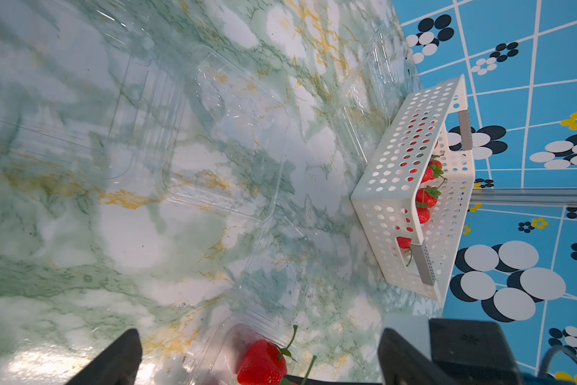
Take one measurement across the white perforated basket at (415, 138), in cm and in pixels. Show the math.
Actual size ≈ 32.3 cm
Edge pixels: (389, 282), (439, 83)
Apparent size = √((439 − 389)² + (282 − 83)²) = 205 px
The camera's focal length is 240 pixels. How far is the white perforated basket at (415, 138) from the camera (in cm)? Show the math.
Distance from the camera = focal length × actual size ÷ apparent size = 240 × 32.3 ÷ 205 = 37.8 cm
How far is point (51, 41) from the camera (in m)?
0.138
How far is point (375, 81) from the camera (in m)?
0.378
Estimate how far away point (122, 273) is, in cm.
16.5
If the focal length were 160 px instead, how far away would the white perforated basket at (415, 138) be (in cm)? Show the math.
Distance from the camera = focal length × actual size ÷ apparent size = 160 × 32.3 ÷ 205 = 25.2 cm
